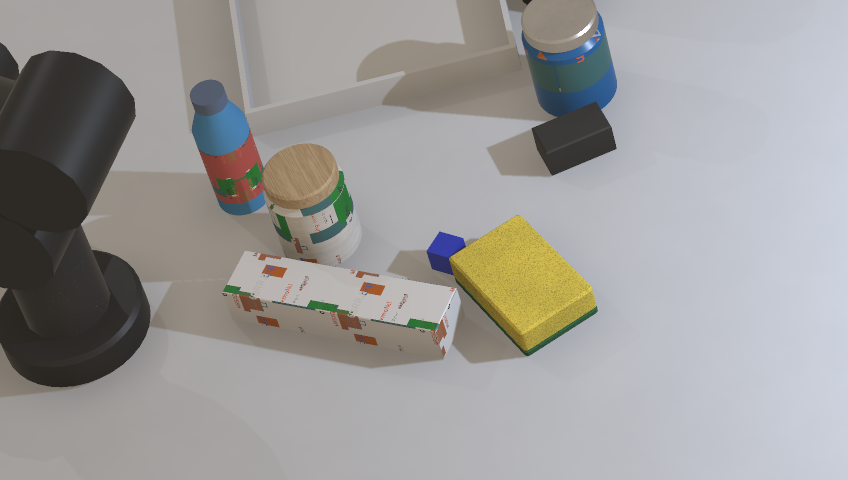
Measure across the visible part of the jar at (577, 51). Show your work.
Physical size ≈ 6.9 cm
Edge pixels: (528, 63), (607, 45)
Size in pixels = sqrt((607 - 528)^2 + (63 - 45)^2) = 81 px
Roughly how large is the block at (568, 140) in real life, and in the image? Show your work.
Physical size ≈ 6.4 cm
Edge pixels: (539, 153), (608, 124)
Size in pixels = sqrt((608 - 539)^2 + (153 - 124)^2) = 75 px
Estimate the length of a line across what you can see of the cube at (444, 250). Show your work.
Physical size ≈ 3.2 cm
Edge pixels: (436, 270), (451, 235)
Size in pixels = sqrt((451 - 436)^2 + (270 - 235)^2) = 38 px
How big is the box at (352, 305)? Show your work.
Physical size ≈ 20.2 cm
Edge pixels: (228, 282), (459, 325)
Size in pixels = sqrt((459 - 228)^2 + (325 - 282)^2) = 235 px
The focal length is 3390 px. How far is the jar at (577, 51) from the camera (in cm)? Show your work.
Distance from the camera = focal length * physical size / size in pixels = 3390 * 6.9 / 81 = 288.8 cm
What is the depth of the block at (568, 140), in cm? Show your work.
Distance from the camera = focal length * physical size / size in pixels = 3390 * 6.4 / 75 = 289.3 cm
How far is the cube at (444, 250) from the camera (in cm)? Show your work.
Distance from the camera = focal length * physical size / size in pixels = 3390 * 3.2 / 38 = 285.5 cm
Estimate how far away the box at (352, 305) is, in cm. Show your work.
Distance from the camera = focal length * physical size / size in pixels = 3390 * 20.2 / 235 = 291.4 cm
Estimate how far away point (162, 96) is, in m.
3.066
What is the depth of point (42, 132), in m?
2.640
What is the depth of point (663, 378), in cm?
273.1
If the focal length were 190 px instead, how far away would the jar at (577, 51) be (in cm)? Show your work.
Distance from the camera = focal length * physical size / size in pixels = 190 * 6.9 / 81 = 16.2 cm
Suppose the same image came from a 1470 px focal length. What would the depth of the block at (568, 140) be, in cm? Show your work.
Distance from the camera = focal length * physical size / size in pixels = 1470 * 6.4 / 75 = 125.4 cm
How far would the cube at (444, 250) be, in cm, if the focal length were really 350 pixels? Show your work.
Distance from the camera = focal length * physical size / size in pixels = 350 * 3.2 / 38 = 29.5 cm
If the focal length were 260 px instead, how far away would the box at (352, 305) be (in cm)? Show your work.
Distance from the camera = focal length * physical size / size in pixels = 260 * 20.2 / 235 = 22.3 cm
